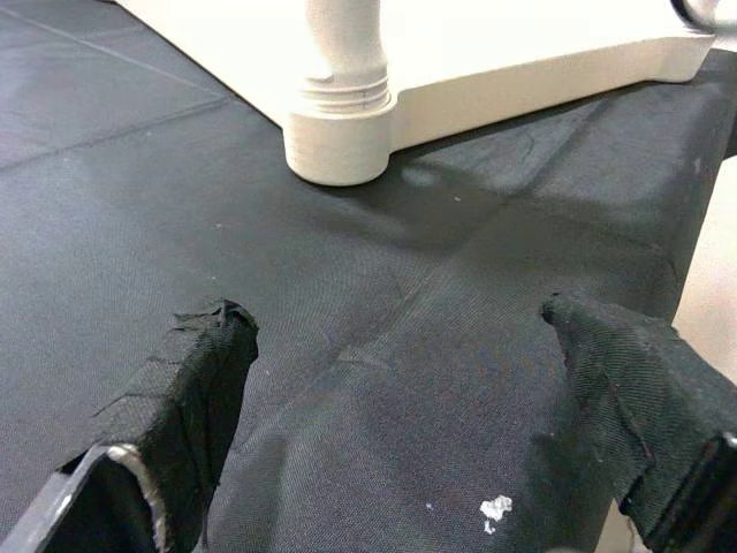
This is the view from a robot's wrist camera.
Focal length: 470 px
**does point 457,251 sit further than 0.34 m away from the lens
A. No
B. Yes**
A

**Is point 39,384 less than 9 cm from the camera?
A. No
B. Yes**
A

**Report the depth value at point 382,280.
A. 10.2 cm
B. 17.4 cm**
B

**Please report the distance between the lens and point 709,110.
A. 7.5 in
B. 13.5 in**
B

